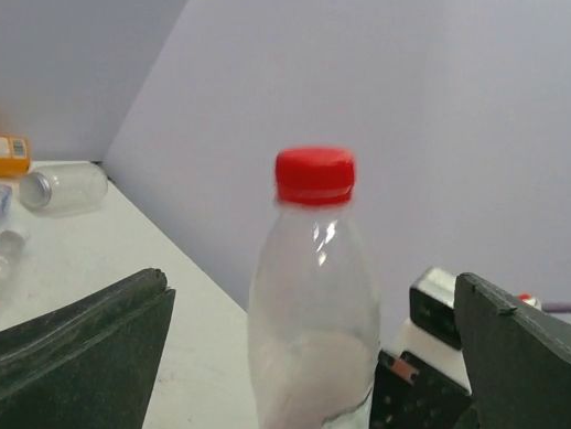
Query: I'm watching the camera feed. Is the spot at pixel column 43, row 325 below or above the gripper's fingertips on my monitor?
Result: below
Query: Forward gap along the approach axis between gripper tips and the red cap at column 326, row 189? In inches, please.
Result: about 1.7in
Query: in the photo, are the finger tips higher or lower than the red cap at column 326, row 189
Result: lower
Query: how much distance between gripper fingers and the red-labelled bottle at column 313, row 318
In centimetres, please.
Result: about 4.5cm
